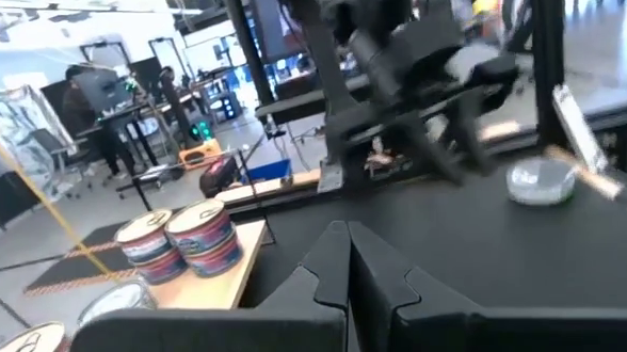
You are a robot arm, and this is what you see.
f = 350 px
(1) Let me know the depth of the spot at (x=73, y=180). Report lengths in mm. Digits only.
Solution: 5015
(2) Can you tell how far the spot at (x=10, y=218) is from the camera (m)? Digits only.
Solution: 4.56
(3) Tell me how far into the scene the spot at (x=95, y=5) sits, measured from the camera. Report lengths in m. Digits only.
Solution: 4.55
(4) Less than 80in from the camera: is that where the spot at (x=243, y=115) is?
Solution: No
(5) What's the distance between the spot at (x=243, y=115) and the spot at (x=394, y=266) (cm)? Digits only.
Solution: 513
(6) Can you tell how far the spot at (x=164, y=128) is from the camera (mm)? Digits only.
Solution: 4261
